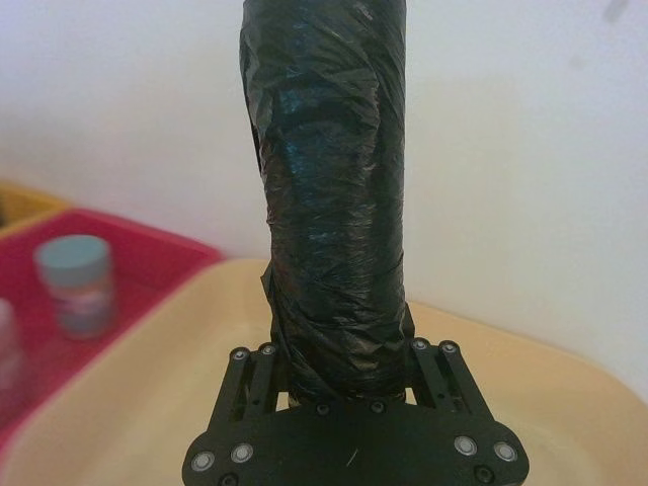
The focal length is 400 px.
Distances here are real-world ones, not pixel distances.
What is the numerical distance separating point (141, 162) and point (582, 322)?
0.410m

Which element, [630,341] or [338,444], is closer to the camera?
[338,444]

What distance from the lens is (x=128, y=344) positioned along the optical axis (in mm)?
262

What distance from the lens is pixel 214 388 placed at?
324mm

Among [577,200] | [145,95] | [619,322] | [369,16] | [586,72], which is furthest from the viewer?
[145,95]

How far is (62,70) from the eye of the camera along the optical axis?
0.358m

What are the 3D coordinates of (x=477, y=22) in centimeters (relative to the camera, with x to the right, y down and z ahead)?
(9.2, -13.3, 23.8)

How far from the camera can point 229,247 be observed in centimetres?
39.1

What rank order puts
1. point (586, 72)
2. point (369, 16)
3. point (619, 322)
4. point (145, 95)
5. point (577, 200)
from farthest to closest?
point (145, 95), point (619, 322), point (577, 200), point (586, 72), point (369, 16)

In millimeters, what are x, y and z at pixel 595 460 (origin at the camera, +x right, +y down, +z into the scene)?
(207, 167, 302)

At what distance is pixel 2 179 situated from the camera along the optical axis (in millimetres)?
441

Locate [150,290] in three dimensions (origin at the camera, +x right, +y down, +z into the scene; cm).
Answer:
(-17.7, 4.8, 40.0)

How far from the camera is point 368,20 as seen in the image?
0.097 metres

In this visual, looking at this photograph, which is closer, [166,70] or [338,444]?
[338,444]

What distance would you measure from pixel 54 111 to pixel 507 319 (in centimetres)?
46.1

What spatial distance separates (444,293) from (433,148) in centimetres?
12.6

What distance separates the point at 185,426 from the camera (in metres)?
0.294

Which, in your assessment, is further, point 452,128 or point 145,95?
point 145,95

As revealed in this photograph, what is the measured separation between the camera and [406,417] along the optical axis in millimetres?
112

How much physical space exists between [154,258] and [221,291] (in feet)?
0.286

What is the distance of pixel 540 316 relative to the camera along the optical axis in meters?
0.324

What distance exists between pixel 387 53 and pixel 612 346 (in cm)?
32.7

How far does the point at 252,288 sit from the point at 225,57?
196 millimetres
